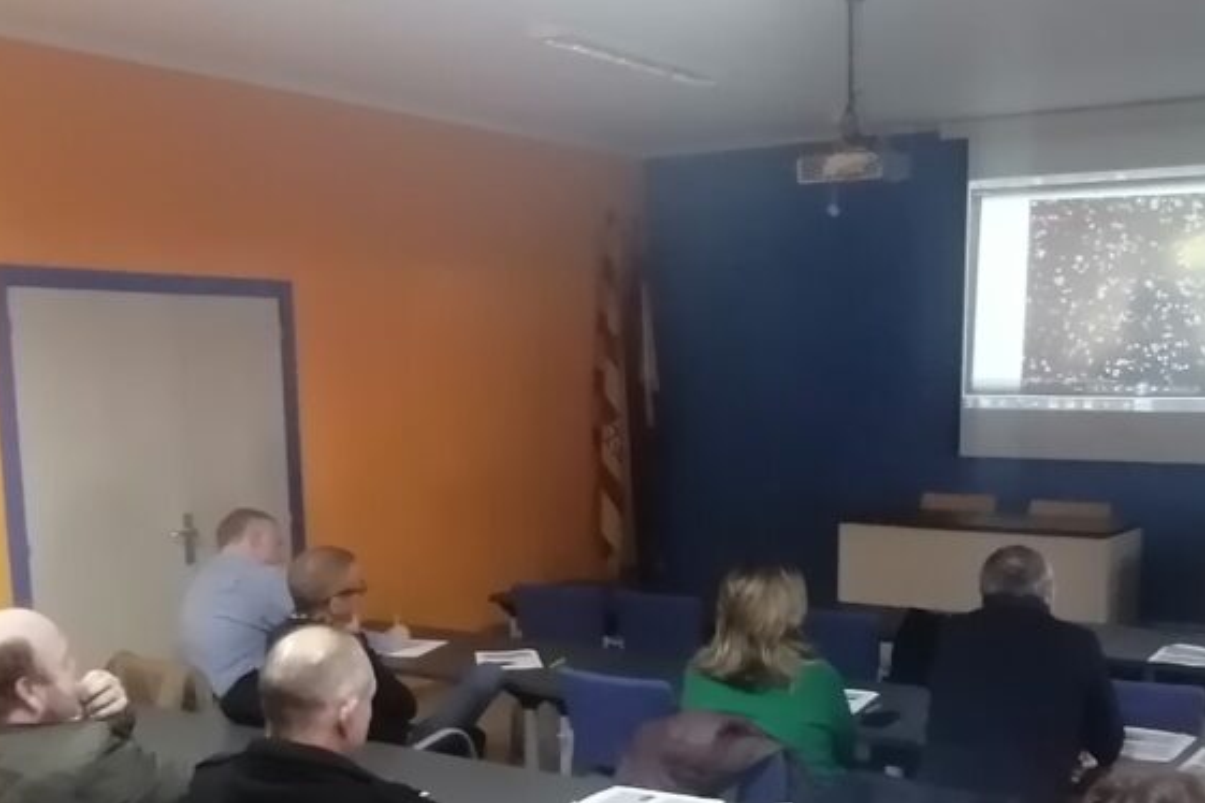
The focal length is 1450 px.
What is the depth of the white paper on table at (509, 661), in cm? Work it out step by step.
Edge pixels: (475, 662), (541, 659)
True span ≈ 22.8 cm
Span in the image = √((541 - 475)² + (662 - 659)²) = 66 px
Distance from the camera = focal length × true span / span in the image = 1450 × 22.8 / 66 = 500.9 cm
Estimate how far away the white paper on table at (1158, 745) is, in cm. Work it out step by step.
Edge pixels: (1123, 734), (1195, 743)
True span ≈ 19.0 cm
Span in the image = √((1195 - 1123)² + (743 - 734)²) = 73 px
Distance from the camera = focal length × true span / span in the image = 1450 × 19.0 / 73 = 377.4 cm
